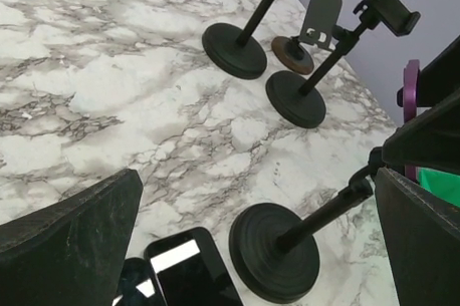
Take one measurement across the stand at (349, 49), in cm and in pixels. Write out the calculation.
Physical size ≈ 23.2 cm
Endpoints: (280, 114), (400, 2)
Apparent size = √((400 − 280)² + (114 − 2)²) = 164 px
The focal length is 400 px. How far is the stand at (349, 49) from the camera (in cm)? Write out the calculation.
Distance = focal length × physical size ÷ apparent size = 400 × 23.2 ÷ 164 = 56.6 cm
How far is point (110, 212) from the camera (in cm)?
12.1
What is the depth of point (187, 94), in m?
0.52
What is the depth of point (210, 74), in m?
0.57
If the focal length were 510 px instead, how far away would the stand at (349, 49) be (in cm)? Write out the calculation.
Distance = focal length × physical size ÷ apparent size = 510 × 23.2 ÷ 164 = 72.1 cm
